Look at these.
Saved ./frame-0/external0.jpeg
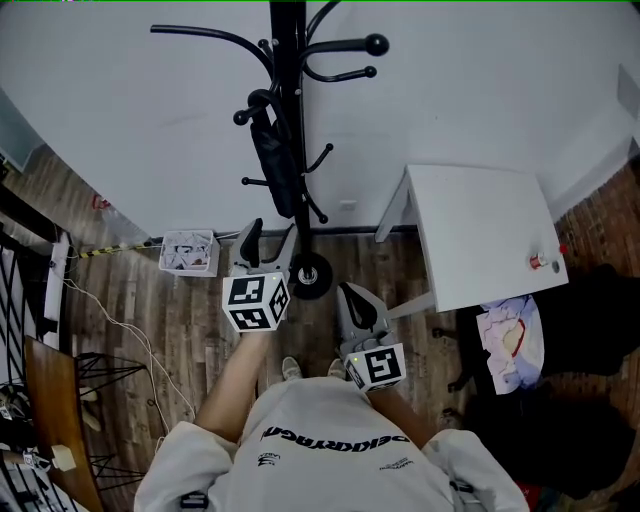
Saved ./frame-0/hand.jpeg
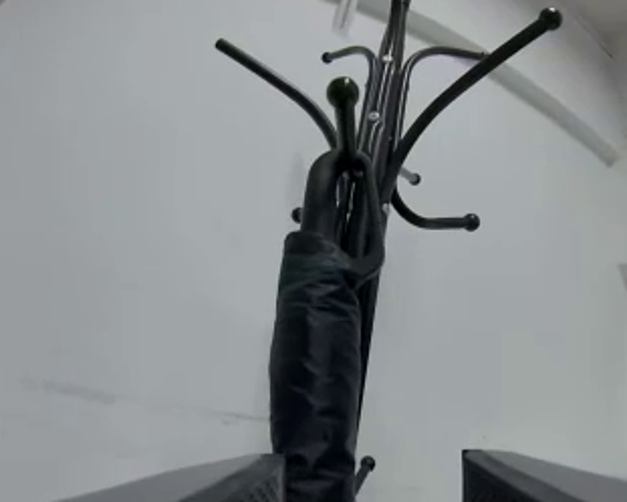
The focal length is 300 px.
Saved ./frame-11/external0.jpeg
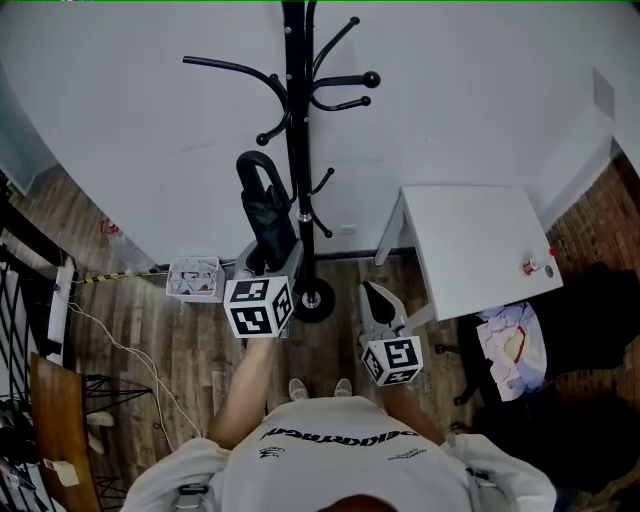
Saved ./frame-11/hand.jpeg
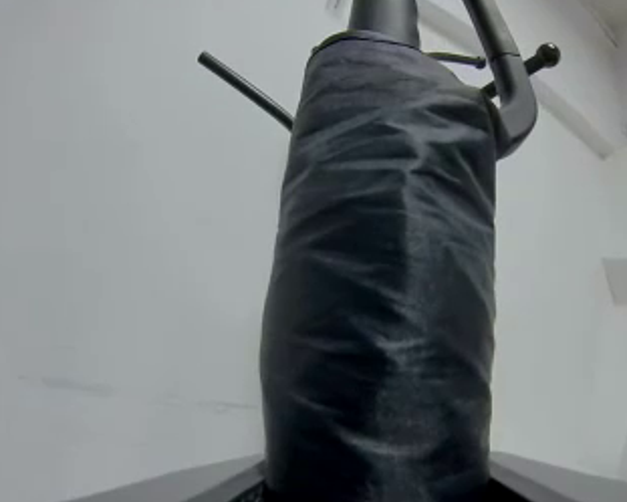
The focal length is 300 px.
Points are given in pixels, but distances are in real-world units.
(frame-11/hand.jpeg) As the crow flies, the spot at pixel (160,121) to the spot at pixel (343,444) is seventy-three centimetres.
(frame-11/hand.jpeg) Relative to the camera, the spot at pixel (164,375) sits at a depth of fifty-four centimetres.
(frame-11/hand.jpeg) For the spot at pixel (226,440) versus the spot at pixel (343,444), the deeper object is the spot at pixel (226,440).
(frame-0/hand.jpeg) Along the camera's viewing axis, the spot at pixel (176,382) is fifty-one centimetres out.
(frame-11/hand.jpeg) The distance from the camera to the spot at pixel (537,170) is ninety centimetres.
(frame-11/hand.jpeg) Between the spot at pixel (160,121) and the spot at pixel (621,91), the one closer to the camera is the spot at pixel (160,121).
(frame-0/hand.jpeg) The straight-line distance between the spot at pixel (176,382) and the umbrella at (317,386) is forty-three centimetres.
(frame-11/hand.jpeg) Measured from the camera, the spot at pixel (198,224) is sixty-one centimetres away.
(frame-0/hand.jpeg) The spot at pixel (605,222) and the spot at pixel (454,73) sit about eighty-eight centimetres from each other.
